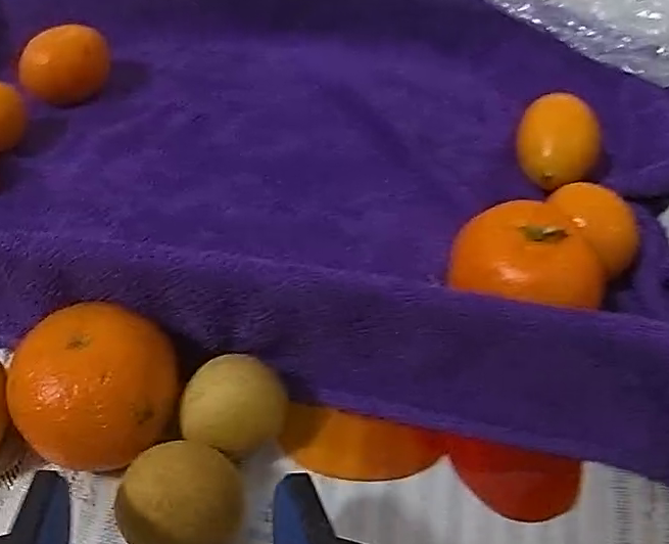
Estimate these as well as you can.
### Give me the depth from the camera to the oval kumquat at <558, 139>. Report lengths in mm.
~211mm

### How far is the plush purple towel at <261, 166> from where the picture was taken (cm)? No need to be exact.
~22cm

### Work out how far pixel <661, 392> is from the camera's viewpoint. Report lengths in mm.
~138mm

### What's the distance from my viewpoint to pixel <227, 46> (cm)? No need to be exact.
~29cm

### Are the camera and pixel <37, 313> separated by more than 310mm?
no

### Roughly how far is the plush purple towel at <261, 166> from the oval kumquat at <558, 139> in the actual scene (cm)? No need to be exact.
~11cm

